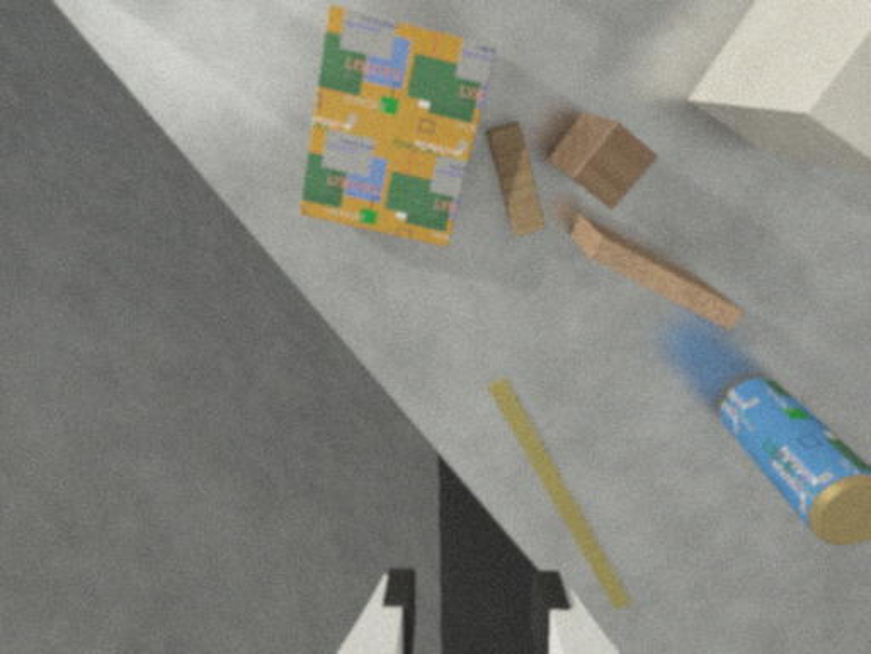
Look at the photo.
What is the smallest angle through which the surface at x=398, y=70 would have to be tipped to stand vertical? 90°
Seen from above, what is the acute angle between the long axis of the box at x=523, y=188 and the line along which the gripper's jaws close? 73°
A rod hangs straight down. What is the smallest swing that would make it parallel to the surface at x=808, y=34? 0°
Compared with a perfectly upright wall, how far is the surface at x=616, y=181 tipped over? 90°
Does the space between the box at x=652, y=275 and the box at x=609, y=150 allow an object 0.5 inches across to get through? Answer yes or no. yes
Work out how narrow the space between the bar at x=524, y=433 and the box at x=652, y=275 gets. 4.8 inches
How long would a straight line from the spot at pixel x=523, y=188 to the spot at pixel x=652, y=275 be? 3.9 inches
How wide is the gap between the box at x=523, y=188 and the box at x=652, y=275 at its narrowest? 0.9 inches
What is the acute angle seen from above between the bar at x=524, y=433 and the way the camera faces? 28°
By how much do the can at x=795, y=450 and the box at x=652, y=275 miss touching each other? 3.4 inches
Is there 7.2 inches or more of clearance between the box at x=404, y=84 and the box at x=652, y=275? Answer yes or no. no
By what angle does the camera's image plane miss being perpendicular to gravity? 23°
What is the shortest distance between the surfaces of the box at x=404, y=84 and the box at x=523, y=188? 0.4 inches
